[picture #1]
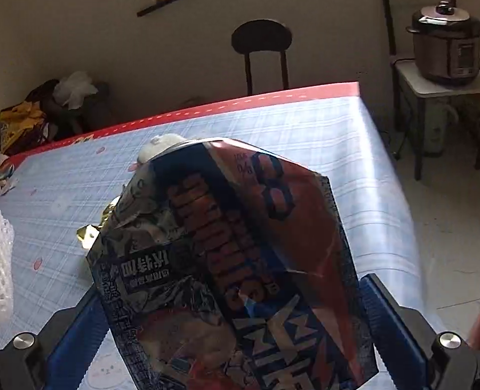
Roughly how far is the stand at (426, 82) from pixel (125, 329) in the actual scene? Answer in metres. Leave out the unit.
1.197

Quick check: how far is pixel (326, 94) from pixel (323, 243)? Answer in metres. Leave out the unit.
0.464

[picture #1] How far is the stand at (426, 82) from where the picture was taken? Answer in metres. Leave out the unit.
0.927

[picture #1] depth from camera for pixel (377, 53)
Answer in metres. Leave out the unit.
1.190

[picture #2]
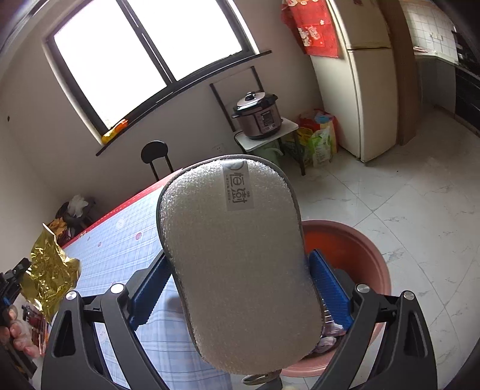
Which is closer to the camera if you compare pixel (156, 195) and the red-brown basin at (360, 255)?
red-brown basin at (360, 255)

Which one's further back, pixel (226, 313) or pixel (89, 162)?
pixel (89, 162)

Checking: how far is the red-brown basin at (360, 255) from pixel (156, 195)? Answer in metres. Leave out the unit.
0.574

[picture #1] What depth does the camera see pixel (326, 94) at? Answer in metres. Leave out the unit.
0.502

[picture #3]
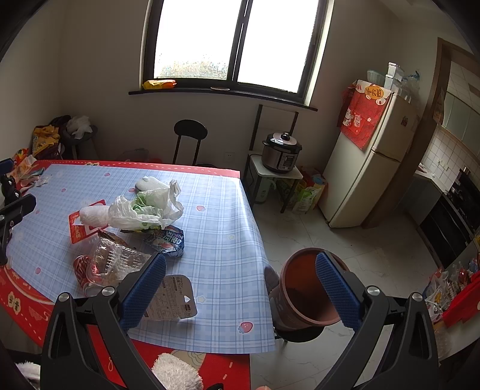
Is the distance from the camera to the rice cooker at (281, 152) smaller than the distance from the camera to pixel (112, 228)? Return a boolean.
false

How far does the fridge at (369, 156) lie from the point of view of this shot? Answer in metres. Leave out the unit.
1.142

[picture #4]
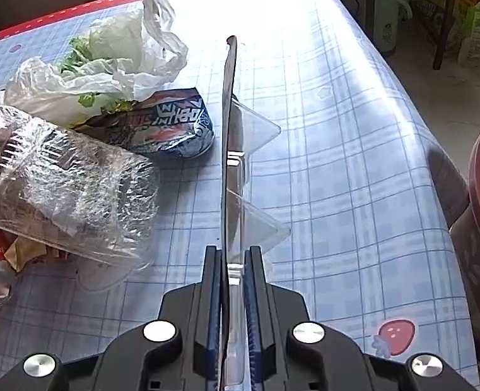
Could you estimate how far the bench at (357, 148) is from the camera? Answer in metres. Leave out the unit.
0.324

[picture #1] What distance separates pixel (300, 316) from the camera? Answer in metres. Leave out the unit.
0.089

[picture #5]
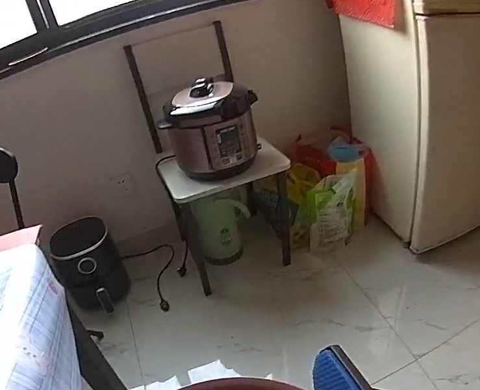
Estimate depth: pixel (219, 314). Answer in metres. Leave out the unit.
1.346

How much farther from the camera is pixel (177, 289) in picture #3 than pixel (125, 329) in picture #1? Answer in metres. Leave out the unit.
0.216

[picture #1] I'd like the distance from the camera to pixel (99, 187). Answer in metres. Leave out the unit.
0.550

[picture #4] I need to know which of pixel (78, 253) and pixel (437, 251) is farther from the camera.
pixel (78, 253)

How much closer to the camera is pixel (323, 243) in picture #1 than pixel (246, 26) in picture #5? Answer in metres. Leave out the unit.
1.336

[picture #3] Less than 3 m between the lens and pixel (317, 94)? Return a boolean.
true

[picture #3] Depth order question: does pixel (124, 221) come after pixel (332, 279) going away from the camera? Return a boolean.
true

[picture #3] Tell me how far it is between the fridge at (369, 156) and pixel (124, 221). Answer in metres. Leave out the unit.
1.543

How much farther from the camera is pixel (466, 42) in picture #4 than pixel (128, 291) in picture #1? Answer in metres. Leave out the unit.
1.172

